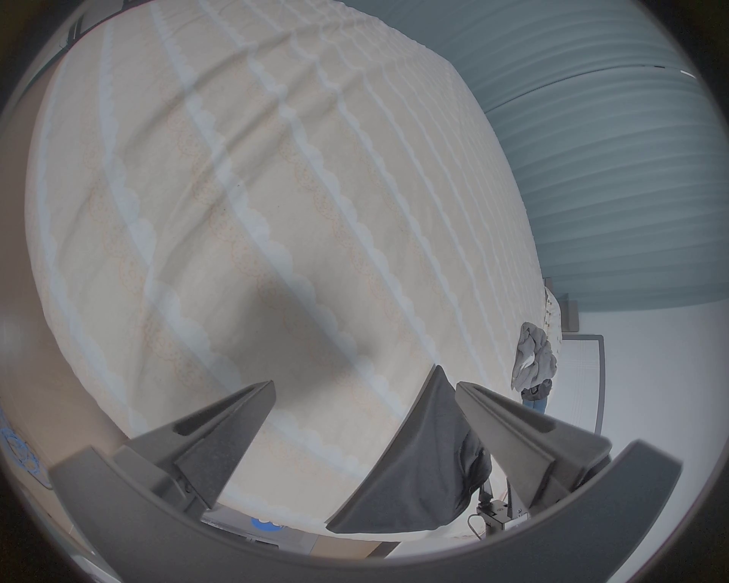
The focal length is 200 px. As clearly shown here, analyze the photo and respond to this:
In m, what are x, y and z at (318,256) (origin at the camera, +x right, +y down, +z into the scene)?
(-0.035, -0.027, 0.149)

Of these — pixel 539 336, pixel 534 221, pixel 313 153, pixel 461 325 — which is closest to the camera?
pixel 313 153

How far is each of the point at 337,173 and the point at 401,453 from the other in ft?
0.959

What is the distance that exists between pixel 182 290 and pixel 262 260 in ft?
0.180

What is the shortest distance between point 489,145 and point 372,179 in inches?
28.29

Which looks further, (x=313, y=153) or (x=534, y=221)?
(x=534, y=221)

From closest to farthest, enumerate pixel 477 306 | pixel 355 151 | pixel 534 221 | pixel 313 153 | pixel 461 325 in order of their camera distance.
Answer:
pixel 313 153, pixel 355 151, pixel 461 325, pixel 477 306, pixel 534 221

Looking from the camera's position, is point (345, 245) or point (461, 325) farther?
point (461, 325)

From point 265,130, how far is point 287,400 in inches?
8.33

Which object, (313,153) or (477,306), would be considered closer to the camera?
(313,153)

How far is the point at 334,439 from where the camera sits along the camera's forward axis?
143 millimetres

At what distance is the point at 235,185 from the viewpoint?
0.112 meters

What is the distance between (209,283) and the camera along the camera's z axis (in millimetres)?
102

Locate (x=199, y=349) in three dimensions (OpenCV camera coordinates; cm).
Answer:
(-10.0, 3.5, 9.5)

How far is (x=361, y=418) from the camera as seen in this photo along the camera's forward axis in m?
0.161

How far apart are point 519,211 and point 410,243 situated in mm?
838

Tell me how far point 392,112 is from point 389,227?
0.190m

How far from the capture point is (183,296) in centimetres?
9.2

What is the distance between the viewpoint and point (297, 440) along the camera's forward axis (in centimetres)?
12.5

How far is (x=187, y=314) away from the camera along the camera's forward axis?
3.66 inches

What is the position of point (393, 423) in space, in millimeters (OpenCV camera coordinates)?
(31, 139, 183)

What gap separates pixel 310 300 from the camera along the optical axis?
0.470 ft

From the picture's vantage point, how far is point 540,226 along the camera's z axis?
1074mm
